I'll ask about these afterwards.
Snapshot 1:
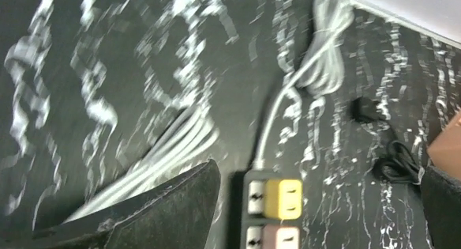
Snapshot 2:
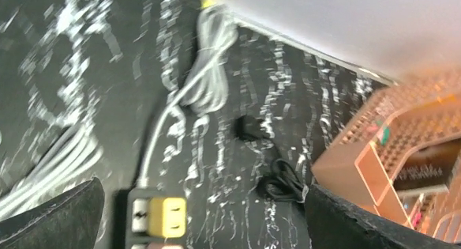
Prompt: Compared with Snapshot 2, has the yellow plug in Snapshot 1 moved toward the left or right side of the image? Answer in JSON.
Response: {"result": "right"}

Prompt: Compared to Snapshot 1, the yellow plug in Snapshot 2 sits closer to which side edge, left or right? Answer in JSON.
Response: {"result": "left"}

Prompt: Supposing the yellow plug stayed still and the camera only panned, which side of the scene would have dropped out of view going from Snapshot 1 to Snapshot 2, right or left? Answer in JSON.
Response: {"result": "left"}

